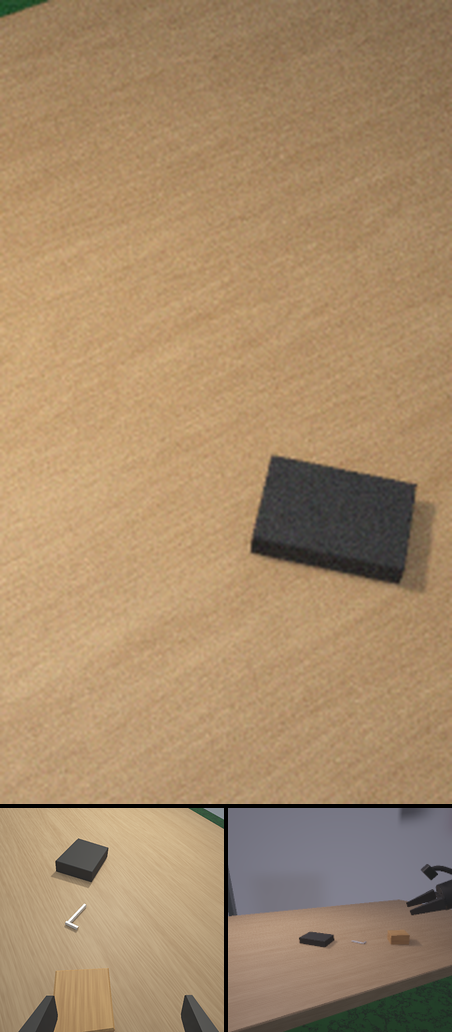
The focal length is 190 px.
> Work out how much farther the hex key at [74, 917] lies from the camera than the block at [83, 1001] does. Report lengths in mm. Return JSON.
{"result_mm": 97}
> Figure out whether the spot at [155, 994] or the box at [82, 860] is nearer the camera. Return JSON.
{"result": "spot at [155, 994]"}
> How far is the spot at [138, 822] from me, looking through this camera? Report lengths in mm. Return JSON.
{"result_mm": 540}
